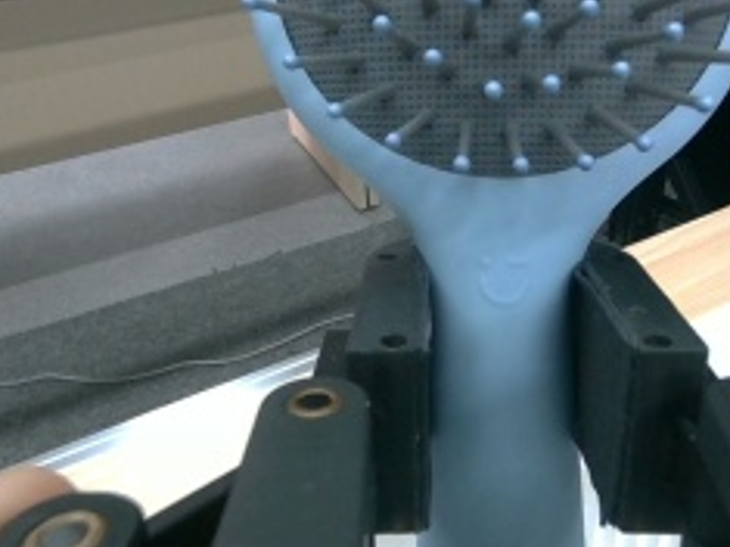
Q1. Does the gap between the lens and the spot at column 557, row 418 exceed 0.2 m? Reply YES or NO.
A1. NO

Q2. Does the gap between the lens and the spot at column 125, row 20 exceed 0.6 m? Reply YES or NO.
A2. YES

Q3. Does the gap between the lens and the spot at column 281, row 153 exceed 3 m? Reply YES or NO.
A3. NO

Q4. Does the gap between the lens and the spot at column 41, row 178 exceed 1 m? Reply YES or NO.
A4. YES

